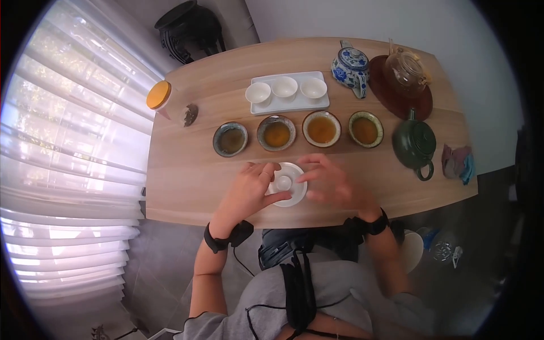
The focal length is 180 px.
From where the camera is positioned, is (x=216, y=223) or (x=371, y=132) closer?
(x=216, y=223)

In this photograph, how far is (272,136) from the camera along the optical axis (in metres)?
0.405

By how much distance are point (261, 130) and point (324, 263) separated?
31.3 centimetres

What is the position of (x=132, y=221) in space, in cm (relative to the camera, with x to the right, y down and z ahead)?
(-131.8, 51.7, 132.2)

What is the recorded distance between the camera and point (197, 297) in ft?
0.822

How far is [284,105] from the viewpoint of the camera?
16.56 inches

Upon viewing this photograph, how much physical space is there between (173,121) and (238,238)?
1.407 ft

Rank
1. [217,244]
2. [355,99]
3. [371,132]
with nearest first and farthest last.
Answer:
[217,244] → [371,132] → [355,99]

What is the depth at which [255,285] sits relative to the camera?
242 millimetres

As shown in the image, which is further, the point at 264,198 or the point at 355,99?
the point at 355,99

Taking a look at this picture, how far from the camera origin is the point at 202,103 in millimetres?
504

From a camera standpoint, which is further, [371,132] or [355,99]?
[355,99]

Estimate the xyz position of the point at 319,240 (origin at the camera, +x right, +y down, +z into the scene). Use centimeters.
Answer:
(15.8, 19.8, 44.4)

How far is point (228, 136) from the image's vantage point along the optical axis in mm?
424

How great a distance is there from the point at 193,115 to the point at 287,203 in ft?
1.223

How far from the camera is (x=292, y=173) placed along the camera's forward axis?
0.348m

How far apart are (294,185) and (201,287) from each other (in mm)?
284

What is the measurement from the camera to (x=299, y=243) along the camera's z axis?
16.98 inches

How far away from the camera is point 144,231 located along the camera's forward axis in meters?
1.332

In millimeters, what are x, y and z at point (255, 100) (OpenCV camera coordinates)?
(-21, -167, 399)

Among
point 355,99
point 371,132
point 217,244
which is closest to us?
point 217,244

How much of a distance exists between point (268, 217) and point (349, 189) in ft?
0.668

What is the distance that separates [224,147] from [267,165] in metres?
0.175
